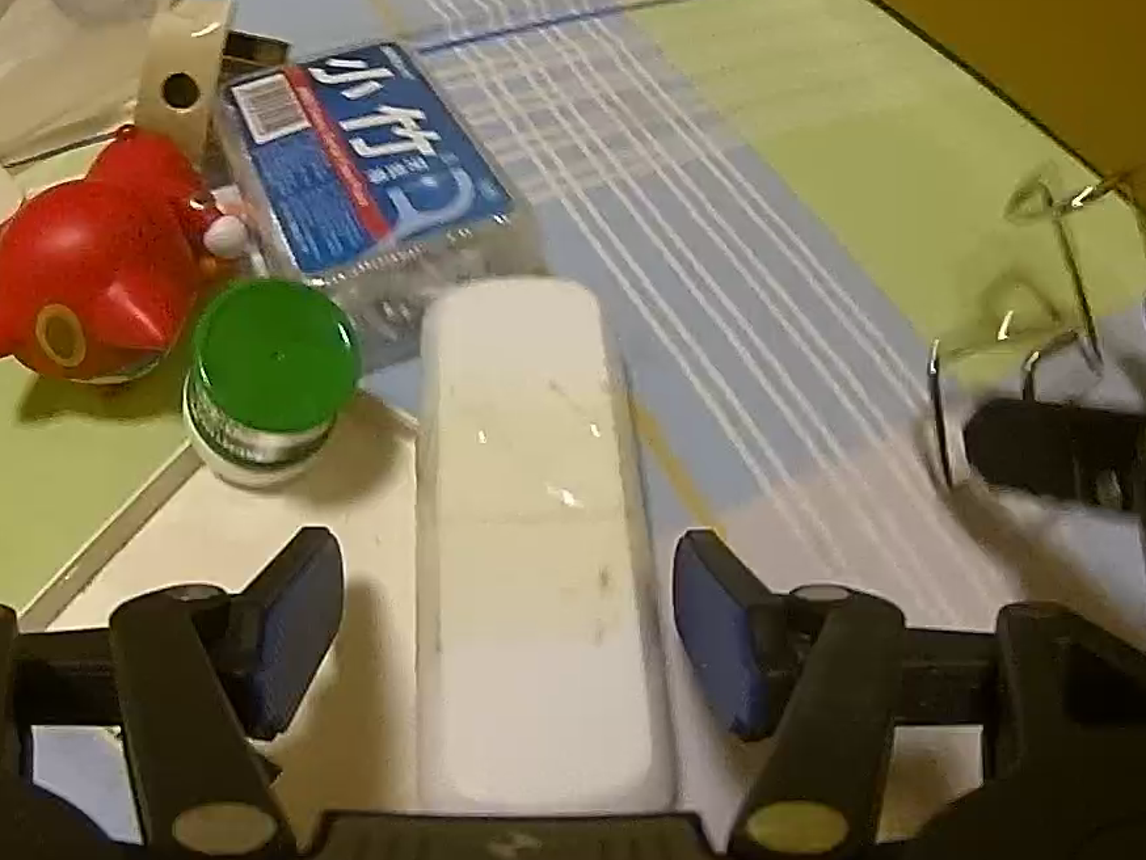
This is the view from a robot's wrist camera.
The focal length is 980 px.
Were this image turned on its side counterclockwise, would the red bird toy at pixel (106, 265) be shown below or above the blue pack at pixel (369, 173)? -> below
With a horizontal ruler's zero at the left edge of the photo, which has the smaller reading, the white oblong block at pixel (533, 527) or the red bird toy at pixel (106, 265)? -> the red bird toy
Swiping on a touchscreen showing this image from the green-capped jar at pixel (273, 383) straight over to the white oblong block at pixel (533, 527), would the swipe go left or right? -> right
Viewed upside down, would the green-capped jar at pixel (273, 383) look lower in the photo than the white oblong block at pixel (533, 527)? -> yes
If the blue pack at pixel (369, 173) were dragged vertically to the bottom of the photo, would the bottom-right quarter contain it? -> no
